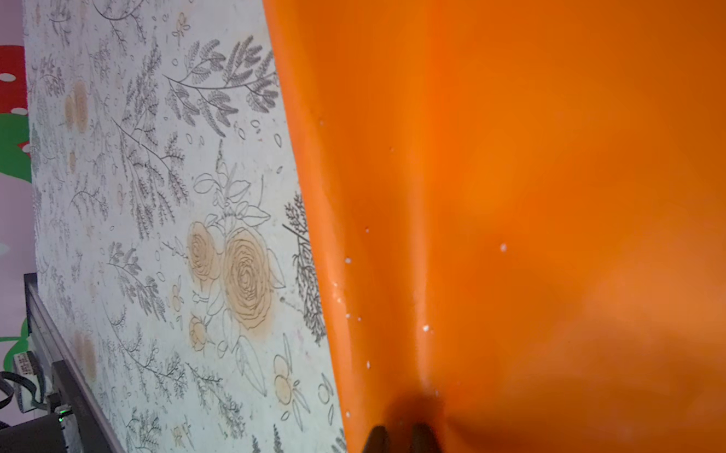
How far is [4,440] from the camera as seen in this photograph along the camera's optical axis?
33.0cm

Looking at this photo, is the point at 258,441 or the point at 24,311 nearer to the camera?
the point at 258,441

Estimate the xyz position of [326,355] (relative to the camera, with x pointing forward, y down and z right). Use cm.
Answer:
(12.2, 4.0, -1.1)

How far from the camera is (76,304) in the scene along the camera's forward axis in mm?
380

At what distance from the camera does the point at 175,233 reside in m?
0.205

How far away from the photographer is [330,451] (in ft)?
0.405

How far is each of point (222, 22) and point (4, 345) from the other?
2.185ft

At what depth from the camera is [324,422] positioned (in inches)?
4.92

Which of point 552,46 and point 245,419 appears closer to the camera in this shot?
point 552,46

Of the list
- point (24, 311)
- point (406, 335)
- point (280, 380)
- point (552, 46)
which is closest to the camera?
point (552, 46)

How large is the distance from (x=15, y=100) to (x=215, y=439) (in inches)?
22.33

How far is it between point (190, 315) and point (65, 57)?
28.4 cm

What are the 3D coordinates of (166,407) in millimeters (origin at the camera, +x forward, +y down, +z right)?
(230, 101, -115)

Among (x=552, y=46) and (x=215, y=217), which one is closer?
(x=552, y=46)

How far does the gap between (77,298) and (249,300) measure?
311 mm

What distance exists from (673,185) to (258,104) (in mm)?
131

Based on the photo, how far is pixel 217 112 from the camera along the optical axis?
0.166 metres

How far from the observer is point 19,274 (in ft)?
1.882

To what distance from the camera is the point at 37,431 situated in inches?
13.56

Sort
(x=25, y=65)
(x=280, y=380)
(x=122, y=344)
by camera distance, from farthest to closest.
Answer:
(x=25, y=65), (x=122, y=344), (x=280, y=380)

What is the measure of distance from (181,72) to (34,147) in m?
0.420

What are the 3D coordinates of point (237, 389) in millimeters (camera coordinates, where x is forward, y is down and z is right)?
(168, 68, -54)

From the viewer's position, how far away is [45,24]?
1.295 ft
